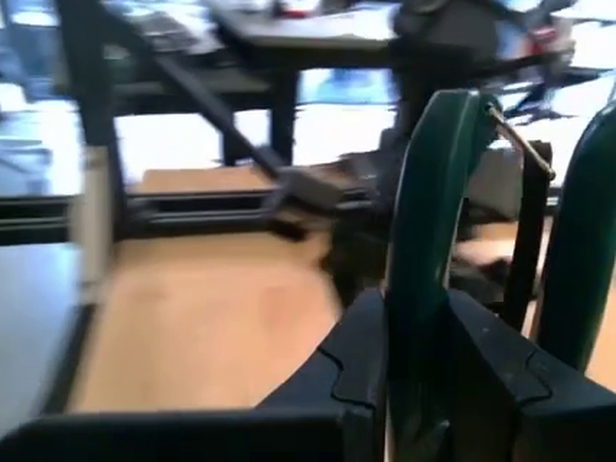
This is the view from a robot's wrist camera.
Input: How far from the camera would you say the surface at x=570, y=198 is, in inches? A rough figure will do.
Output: about 3 in
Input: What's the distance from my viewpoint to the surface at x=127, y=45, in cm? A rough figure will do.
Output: about 45 cm
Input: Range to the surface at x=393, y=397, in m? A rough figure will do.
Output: about 0.09 m
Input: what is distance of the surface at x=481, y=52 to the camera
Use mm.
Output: about 255 mm
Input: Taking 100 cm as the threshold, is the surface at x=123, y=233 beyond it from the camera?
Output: no
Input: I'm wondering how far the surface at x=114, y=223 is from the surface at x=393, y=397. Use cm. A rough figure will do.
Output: about 49 cm
